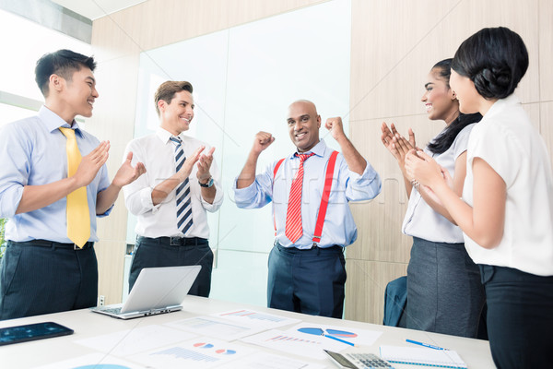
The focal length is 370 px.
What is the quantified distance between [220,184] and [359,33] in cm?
99

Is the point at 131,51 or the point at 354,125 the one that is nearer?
the point at 354,125

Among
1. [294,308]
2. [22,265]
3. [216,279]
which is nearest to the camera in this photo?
[22,265]

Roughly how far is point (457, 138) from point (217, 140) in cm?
119

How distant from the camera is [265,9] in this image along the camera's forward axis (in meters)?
1.91

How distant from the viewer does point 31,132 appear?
1.33 metres

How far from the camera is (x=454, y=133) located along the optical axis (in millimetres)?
1305

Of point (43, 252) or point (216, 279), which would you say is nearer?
point (43, 252)

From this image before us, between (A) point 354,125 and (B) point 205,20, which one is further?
(B) point 205,20

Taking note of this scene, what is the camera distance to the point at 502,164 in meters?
0.73

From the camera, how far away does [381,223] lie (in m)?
1.68

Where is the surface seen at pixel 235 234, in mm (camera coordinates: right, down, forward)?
(-217, 265, 1940)

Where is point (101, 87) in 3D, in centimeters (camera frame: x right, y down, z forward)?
(-102, -57, 214)

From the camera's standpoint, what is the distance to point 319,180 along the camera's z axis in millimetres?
1765

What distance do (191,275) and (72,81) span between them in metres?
0.94

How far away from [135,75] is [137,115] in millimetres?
248

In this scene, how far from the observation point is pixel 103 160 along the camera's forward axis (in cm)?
136

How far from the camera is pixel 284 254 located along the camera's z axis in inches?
65.9

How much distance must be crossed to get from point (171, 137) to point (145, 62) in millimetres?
570

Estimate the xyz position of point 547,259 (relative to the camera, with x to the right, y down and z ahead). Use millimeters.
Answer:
(503, 140, 683)

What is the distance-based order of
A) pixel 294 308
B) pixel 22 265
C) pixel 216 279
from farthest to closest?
pixel 216 279 → pixel 294 308 → pixel 22 265

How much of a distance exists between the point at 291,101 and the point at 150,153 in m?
0.75

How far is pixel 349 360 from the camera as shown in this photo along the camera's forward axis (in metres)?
0.73
